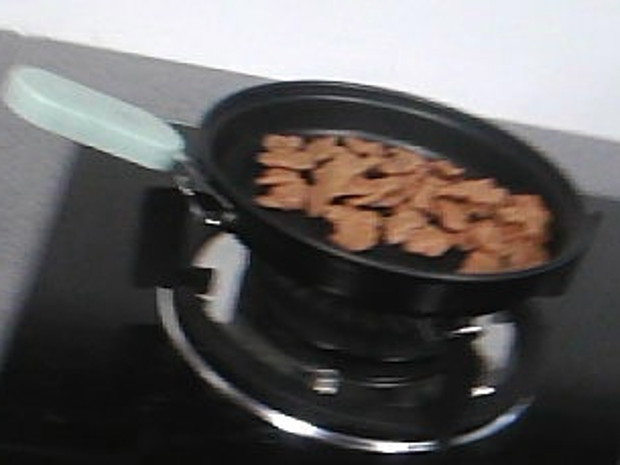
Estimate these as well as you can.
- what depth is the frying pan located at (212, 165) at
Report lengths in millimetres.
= 387
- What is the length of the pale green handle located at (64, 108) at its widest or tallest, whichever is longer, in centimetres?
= 6.5
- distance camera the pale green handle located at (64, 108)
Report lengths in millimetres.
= 341
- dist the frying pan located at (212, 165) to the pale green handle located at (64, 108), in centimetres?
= 6.7
